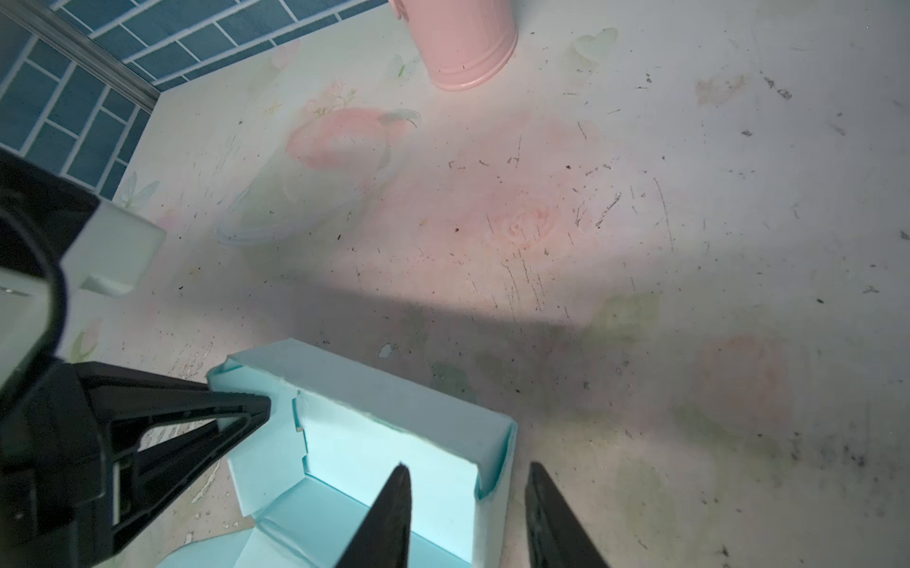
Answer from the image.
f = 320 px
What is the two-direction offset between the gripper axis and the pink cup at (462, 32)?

right: 0.4 cm, up: 15.1 cm

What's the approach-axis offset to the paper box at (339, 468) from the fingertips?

around 8.3 cm

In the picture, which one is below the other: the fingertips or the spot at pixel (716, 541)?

the spot at pixel (716, 541)

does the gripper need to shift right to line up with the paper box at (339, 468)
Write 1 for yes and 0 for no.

0

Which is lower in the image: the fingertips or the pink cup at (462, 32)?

the fingertips

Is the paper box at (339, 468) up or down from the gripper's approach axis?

down

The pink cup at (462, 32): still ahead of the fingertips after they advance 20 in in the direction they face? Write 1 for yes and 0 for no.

0

